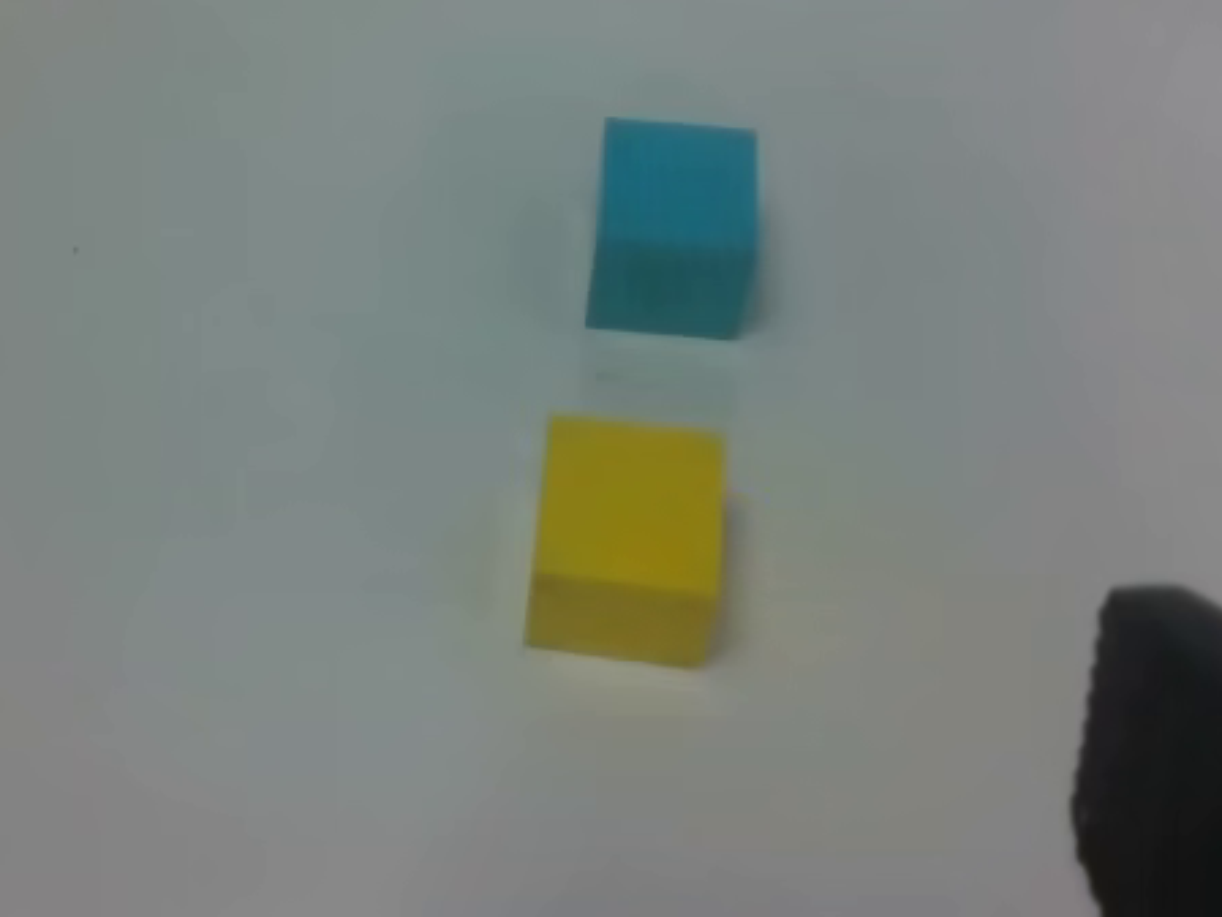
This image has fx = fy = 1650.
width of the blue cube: 3.9 centimetres.
